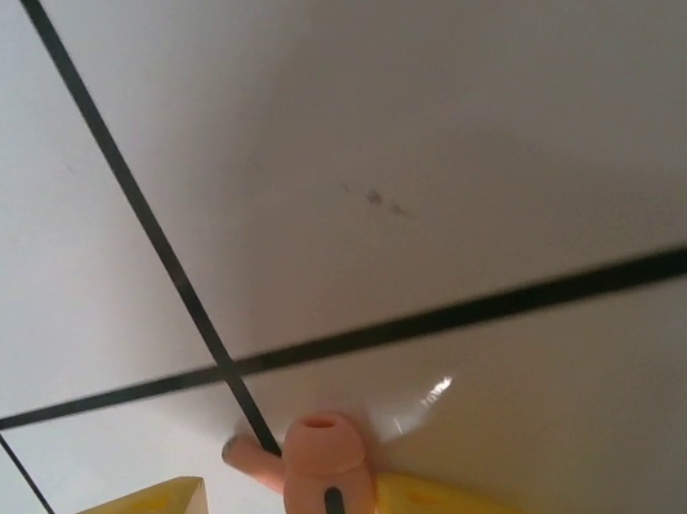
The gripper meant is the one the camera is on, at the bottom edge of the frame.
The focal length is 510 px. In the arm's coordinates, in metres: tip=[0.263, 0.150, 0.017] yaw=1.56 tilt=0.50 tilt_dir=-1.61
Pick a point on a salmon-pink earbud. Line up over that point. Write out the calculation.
Salmon-pink earbud: at (320, 486)
Where the gripper would land: (285, 501)
Gap right in the image ≈ 0.007 m
Gap up in the image ≈ 0.009 m
Image right, in the arm's axes = (cos(yaw), sin(yaw)) = (cos(1.56), sin(1.56)) = (0.011, 1.000)
Image up, in the arm's axes = (-sin(yaw), cos(yaw)) = (-1.000, 0.011)
Move = gap right × image right + gap up × image up = 0.007 × (0.011, 1.000) + 0.009 × (-1.000, 0.011) = (-0.009, 0.007) m
Target = tip + move = (0.263, 0.150) + (-0.009, 0.007) = (0.254, 0.157) m
Length of the move = √((-0.009)² + 0.007²) = 0.011 m
Lined up to begin with (within 0.02 m)? 0.011 < 0.02, so yes
